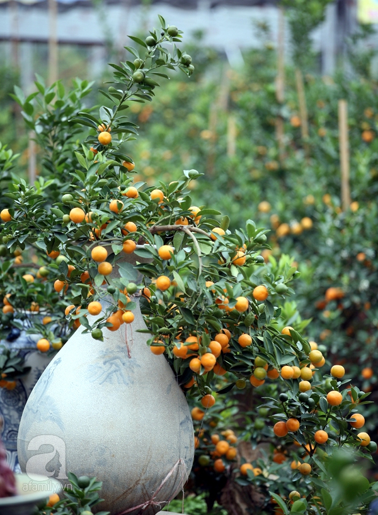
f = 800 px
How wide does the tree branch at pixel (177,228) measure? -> 0.01 m
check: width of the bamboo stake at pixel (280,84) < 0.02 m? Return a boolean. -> false
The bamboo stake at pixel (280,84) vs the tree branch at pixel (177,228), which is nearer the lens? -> the tree branch
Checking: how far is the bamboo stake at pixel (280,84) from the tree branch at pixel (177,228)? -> 2.95 m
